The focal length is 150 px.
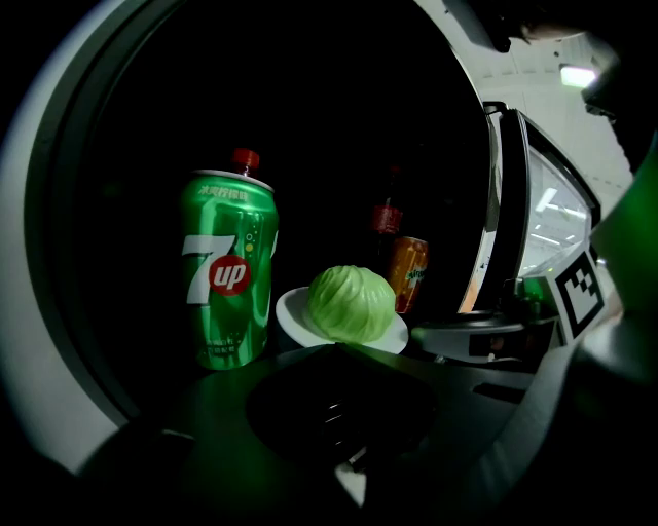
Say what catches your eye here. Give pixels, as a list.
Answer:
- glass fridge door [535,226]
- cabbage [352,302]
- orange can [409,272]
- plate [293,313]

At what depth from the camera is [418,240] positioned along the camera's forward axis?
199 millimetres

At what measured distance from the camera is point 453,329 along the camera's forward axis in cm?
11.3
